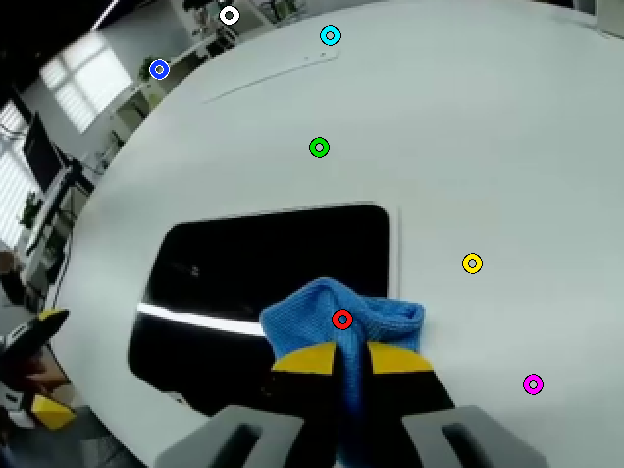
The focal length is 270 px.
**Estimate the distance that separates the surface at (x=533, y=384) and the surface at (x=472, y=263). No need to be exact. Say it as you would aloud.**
eight centimetres

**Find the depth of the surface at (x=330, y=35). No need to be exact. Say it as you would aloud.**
forty-nine centimetres

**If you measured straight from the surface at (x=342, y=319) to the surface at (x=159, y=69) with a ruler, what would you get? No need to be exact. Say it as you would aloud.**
four hundred forty-seven centimetres

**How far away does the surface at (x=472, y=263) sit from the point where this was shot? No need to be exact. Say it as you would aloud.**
thirteen centimetres

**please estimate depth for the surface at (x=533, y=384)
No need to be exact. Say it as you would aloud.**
eight centimetres

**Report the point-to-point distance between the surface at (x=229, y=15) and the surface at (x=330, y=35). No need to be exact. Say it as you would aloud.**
one hundred seventy centimetres

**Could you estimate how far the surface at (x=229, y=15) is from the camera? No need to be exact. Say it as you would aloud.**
one hundred forty-six centimetres

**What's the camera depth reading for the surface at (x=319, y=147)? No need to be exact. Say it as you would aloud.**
twenty-five centimetres

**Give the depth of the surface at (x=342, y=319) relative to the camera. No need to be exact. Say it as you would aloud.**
eleven centimetres

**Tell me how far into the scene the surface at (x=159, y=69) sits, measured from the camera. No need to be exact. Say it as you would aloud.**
two hundred ninety-seven centimetres

